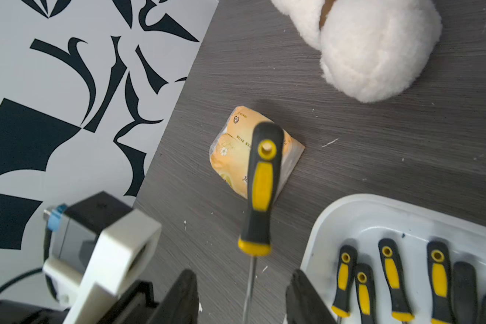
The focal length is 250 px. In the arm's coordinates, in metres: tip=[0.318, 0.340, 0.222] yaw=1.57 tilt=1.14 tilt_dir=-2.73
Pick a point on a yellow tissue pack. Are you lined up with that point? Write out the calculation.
Yellow tissue pack: at (230, 147)
Where the gripper would land, going straight down: (390, 288)
Error right in the picture ≈ -0.168 m
Error up in the picture ≈ 0.174 m
Picture right, in the arm's axes = (cos(yaw), sin(yaw)) = (cos(1.57), sin(1.57)) = (0.001, 1.000)
Picture up, in the arm's axes = (-sin(yaw), cos(yaw)) = (-1.000, 0.001)
Move = error right * picture right + error up * picture up = -0.168 * (0.001, 1.000) + 0.174 * (-1.000, 0.001) = (-0.174, -0.168) m
New position = tip + move = (0.318, 0.340) + (-0.174, -0.168) = (0.144, 0.172) m
Length of the move = sqrt((-0.174)^2 + (-0.168)^2) = 0.242 m
Lined up (within 0.02 m)? 0.242 >= 0.02, so no
